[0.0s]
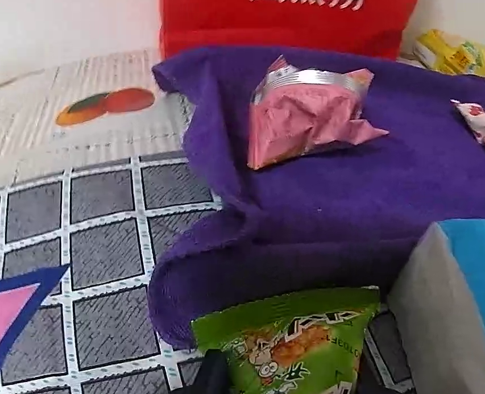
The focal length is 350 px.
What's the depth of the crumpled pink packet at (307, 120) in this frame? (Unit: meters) about 0.190 m
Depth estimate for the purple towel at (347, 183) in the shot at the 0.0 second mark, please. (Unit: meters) about 0.202 m
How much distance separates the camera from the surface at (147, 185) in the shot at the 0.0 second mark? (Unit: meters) about 0.194 m
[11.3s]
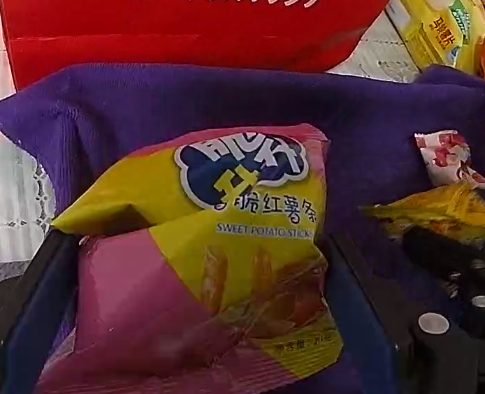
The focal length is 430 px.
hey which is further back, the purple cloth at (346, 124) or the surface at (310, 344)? the purple cloth at (346, 124)
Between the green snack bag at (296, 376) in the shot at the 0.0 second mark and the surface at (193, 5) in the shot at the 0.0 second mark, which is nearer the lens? the green snack bag at (296, 376) in the shot at the 0.0 second mark
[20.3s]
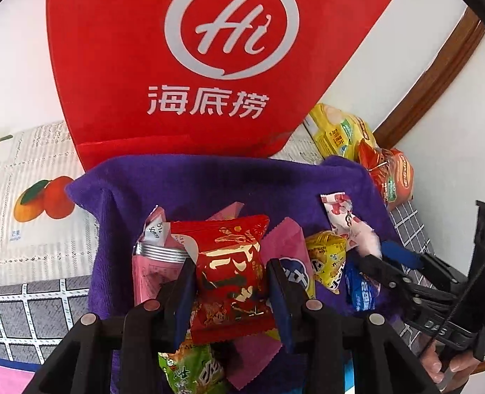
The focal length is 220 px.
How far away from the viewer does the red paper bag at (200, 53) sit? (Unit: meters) about 0.112 m
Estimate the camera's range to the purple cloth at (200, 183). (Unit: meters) about 0.195 m
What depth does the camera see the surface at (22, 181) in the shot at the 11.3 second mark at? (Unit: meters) about 0.201 m
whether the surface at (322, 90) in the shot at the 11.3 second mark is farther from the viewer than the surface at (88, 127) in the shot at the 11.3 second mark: yes
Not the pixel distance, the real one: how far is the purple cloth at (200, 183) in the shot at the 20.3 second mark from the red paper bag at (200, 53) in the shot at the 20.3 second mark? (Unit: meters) about 0.114 m
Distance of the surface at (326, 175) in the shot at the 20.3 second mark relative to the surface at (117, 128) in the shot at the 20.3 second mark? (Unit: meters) about 0.233 m
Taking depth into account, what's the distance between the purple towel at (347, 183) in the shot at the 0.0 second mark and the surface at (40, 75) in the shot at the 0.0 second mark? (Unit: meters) about 0.326 m
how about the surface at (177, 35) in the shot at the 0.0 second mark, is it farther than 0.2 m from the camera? yes
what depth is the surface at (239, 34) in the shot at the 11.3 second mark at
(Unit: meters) about 0.221 m
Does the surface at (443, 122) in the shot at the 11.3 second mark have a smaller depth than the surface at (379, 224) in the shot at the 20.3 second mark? no
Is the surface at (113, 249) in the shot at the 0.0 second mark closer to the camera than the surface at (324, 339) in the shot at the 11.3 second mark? no
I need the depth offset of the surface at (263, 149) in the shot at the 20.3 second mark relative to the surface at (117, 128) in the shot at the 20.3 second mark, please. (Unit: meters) about 0.088 m
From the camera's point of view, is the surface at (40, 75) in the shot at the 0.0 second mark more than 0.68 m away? no
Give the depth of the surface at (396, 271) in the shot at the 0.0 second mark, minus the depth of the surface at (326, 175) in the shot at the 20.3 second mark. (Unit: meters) -0.120 m
